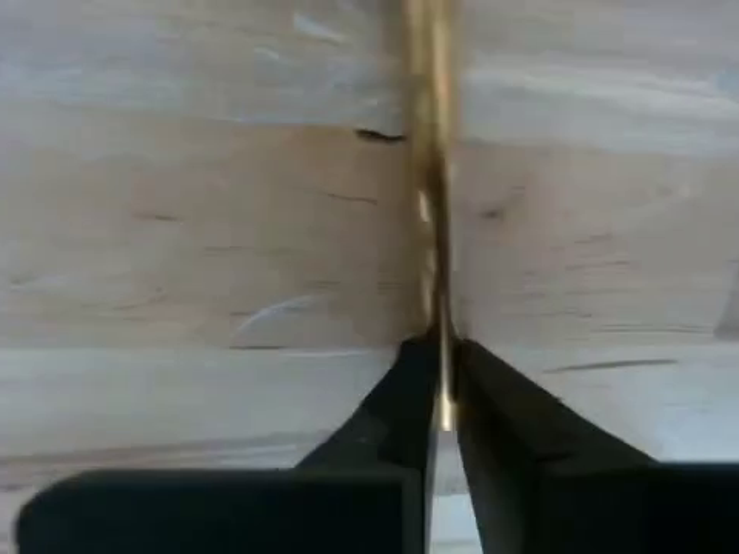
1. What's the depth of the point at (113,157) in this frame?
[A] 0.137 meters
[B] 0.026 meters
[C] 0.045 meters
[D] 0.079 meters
[D] 0.079 meters
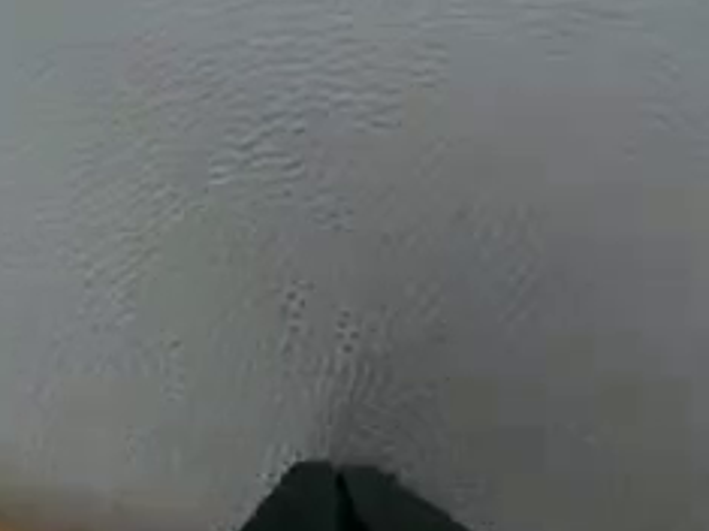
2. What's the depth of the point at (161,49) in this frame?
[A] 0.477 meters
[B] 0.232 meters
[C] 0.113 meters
[C] 0.113 meters
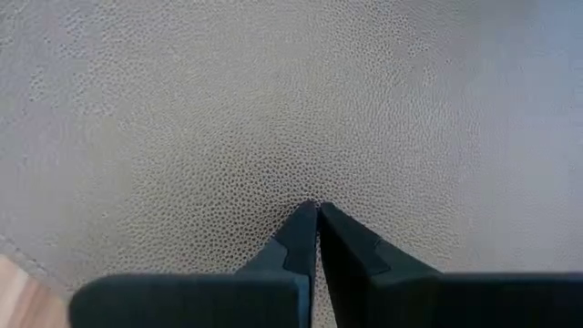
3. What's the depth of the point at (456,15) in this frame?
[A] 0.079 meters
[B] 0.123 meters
[B] 0.123 meters
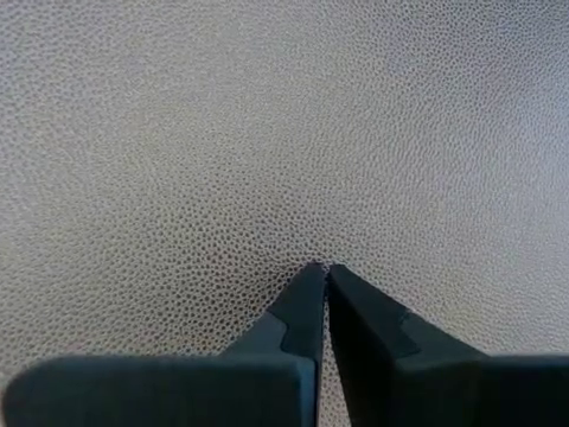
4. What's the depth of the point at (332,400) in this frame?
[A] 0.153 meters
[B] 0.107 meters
[B] 0.107 meters
